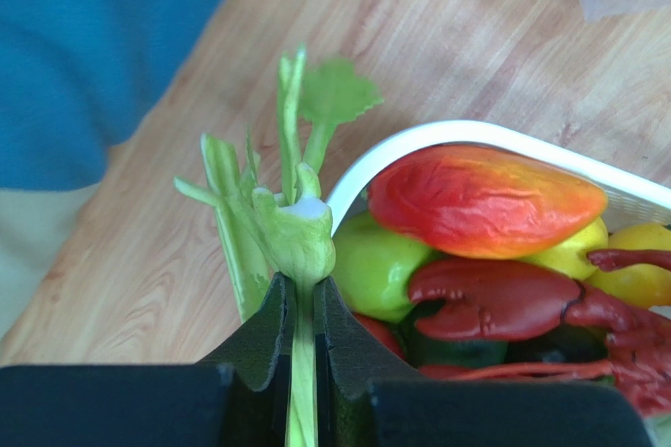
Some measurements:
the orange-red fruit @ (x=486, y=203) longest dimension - 10.4 cm
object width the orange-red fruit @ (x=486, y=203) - 5.6 cm
